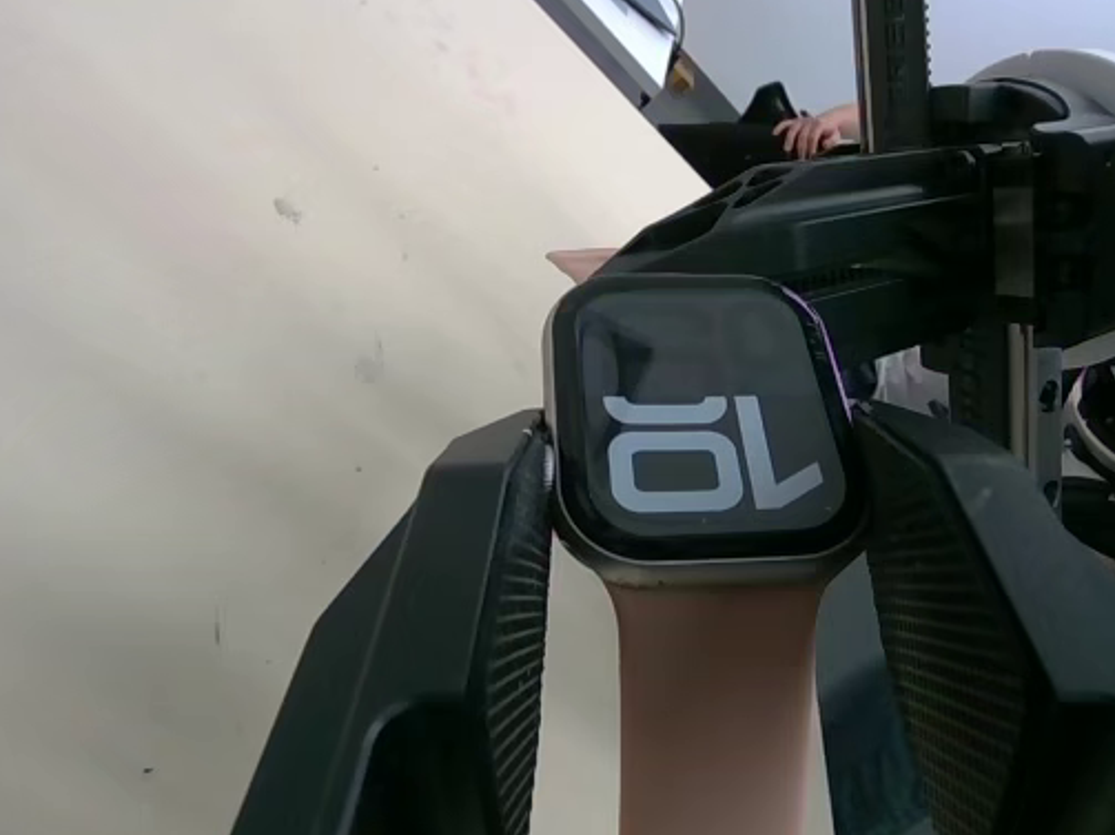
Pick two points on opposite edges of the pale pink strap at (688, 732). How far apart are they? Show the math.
Actual size ≈ 2.0 cm
Edges: (621, 734), (807, 731)
Size in the image = √((807 - 621)² + (734 - 731)²) = 186 px
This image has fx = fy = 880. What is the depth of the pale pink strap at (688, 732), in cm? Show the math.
Distance from the camera = focal length × actual size / size in the image = 880 × 2.0 / 186 = 9.5 cm
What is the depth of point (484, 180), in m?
0.371
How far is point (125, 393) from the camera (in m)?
0.183
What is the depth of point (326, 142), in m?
0.297
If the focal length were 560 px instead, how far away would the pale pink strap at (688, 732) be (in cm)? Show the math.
Distance from the camera = focal length × actual size / size in the image = 560 × 2.0 / 186 = 6.0 cm
